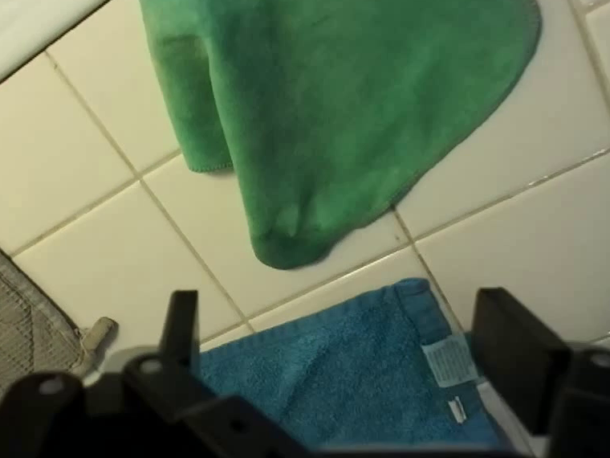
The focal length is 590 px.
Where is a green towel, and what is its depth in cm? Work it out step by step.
Location: (343, 55)
Edge pixels: (168, 109), (494, 109)
Size in pixels = 494 - 168 = 326 px
True size ≈ 15.9 cm
Depth = focal length × true size / size in pixels = 590 × 15.9 / 326 = 28.8 cm
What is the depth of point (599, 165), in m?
0.30
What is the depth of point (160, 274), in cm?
36.3
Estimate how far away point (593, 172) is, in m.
0.30
